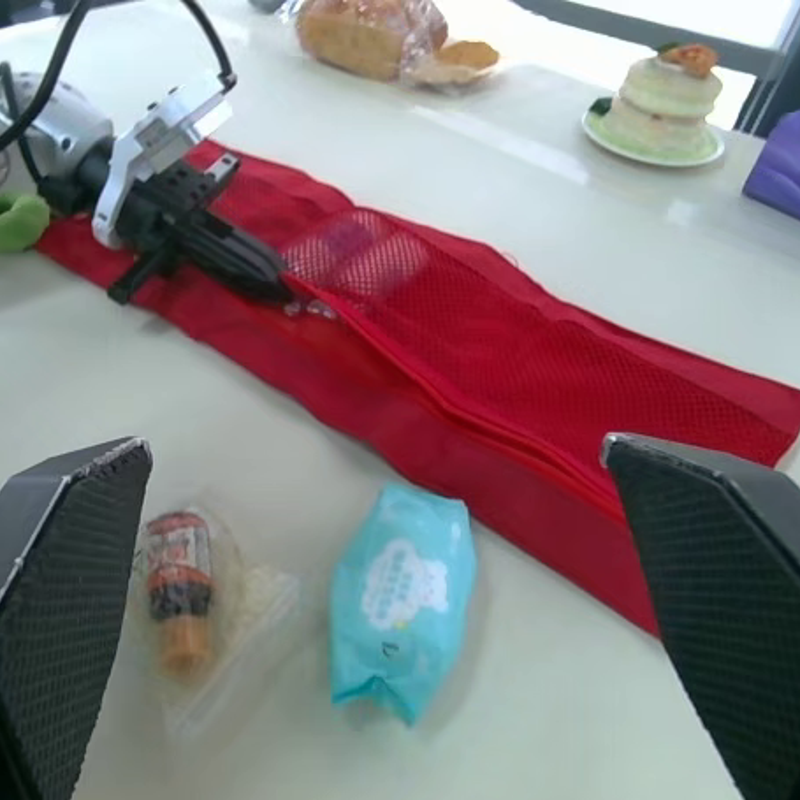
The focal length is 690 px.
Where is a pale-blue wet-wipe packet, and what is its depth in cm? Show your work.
Location: (401, 588)
Edge pixels: (375, 700), (426, 493)
Apparent size = √((426 − 375)² + (700 − 493)²) = 213 px
Physical size ≈ 8.8 cm
Depth = focal length × physical size ÷ apparent size = 690 × 8.8 ÷ 213 = 28.5 cm
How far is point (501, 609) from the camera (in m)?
0.276
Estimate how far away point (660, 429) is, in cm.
34.4
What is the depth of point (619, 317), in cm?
41.3
